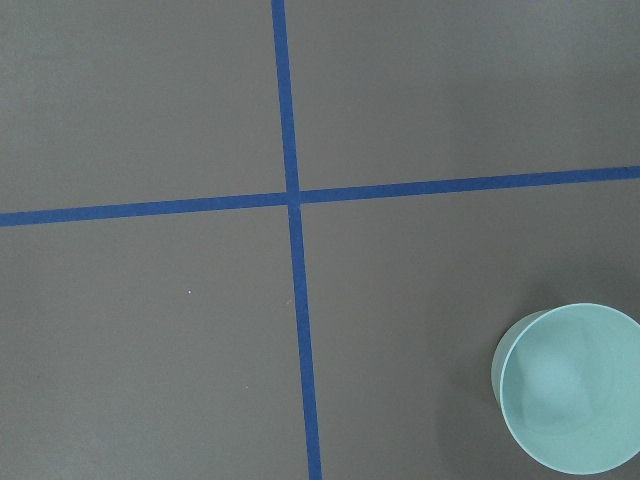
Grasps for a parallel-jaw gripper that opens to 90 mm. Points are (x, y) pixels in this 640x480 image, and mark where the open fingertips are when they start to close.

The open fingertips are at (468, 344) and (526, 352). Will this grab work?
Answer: Yes

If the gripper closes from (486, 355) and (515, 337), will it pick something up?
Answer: No

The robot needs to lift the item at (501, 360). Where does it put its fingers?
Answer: [[485, 338], [516, 353]]

